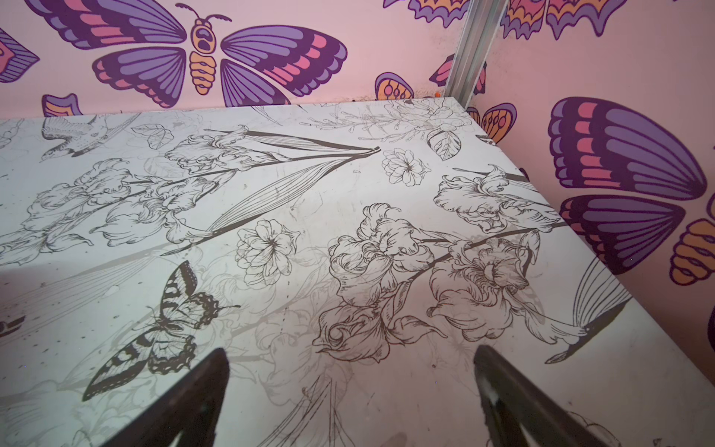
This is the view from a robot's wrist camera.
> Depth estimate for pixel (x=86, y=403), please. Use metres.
It's 0.147 m away.
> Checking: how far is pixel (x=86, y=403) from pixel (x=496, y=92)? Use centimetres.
52.7 cm
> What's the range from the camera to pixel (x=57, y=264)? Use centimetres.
Around 20.1 cm.
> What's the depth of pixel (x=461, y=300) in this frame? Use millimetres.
Roughly 199 mm.
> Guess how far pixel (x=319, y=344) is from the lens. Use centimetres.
About 17.4 cm.
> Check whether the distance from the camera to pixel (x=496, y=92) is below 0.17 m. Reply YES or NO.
NO
